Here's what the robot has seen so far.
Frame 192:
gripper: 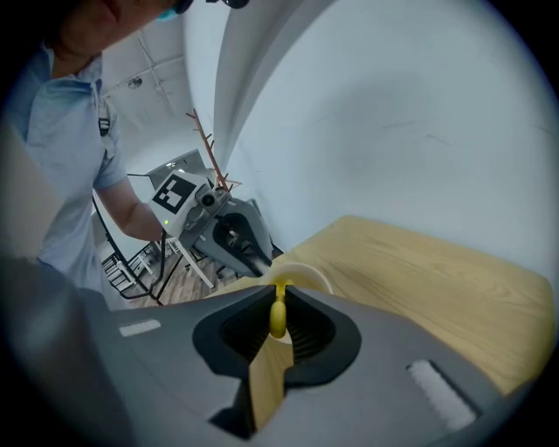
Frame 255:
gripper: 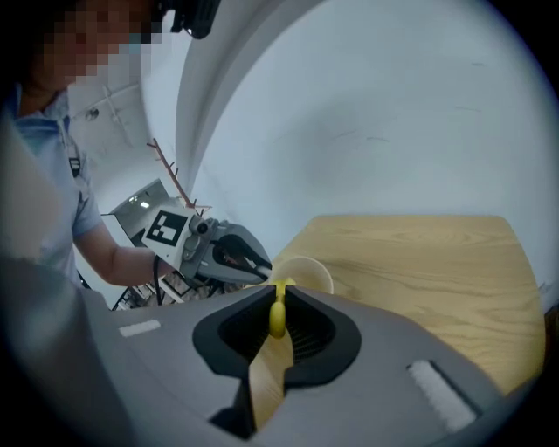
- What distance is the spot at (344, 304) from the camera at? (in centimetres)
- About 6.4 cm.
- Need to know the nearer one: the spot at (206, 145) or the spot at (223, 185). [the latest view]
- The spot at (206, 145).
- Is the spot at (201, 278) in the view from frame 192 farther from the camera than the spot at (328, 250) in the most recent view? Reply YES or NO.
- YES.
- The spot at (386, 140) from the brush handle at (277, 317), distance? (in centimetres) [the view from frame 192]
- About 36.0 cm.
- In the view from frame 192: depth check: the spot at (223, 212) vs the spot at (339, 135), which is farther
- The spot at (339, 135).
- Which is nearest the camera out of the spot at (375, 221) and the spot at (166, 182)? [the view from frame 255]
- The spot at (375, 221).
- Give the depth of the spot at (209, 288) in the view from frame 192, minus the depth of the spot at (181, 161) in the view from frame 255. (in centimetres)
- 56.7 cm.
